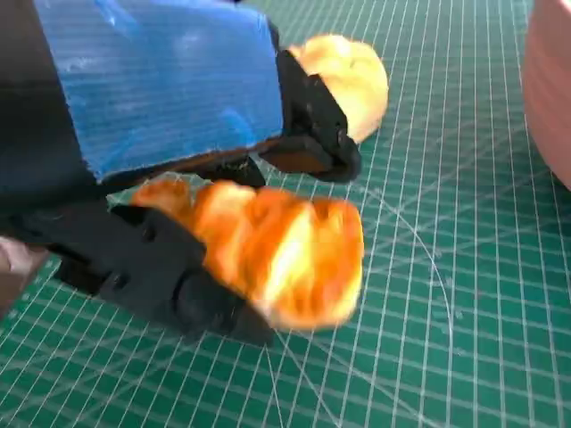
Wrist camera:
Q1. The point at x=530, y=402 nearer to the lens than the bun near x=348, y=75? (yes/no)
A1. Yes.

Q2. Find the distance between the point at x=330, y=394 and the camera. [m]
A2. 0.140 metres.

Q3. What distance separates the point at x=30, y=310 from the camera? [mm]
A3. 178 millimetres.

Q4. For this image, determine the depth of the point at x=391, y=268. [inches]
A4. 6.6 inches.

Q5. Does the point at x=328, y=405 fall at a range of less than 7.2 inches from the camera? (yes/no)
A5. Yes.

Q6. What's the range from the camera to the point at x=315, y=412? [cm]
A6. 13.7 centimetres.

